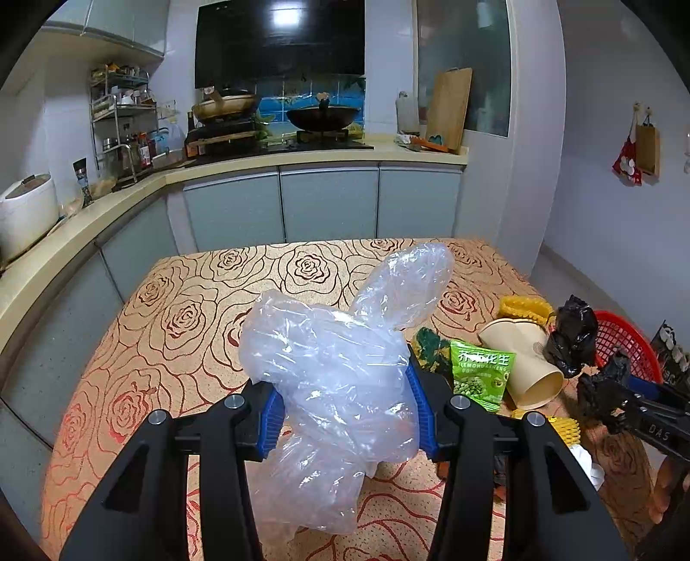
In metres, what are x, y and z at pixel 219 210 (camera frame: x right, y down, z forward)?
(-0.452, -0.278, 0.862)

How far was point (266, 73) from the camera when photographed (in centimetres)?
93.8

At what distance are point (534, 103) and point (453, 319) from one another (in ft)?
2.925

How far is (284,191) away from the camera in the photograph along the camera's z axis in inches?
34.73

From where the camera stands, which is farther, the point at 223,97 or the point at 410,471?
the point at 223,97

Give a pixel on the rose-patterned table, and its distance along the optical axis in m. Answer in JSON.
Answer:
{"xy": [182, 310], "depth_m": 0.309}

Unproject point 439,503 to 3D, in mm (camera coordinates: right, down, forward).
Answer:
(68, 156, 135)

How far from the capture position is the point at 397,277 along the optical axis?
0.364 feet

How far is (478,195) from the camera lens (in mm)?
913

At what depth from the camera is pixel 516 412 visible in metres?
0.177

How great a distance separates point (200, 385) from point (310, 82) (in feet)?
4.747

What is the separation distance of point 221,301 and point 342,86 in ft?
4.450

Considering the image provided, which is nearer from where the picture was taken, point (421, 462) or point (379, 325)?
point (379, 325)

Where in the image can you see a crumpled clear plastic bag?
(341,371)

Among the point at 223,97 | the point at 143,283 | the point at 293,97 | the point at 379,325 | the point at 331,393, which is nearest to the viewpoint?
the point at 331,393

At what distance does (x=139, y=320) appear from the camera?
0.942 ft

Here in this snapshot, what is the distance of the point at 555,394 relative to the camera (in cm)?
17.5

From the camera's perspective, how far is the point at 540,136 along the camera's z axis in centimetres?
63.9

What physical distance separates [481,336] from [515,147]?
0.791 meters
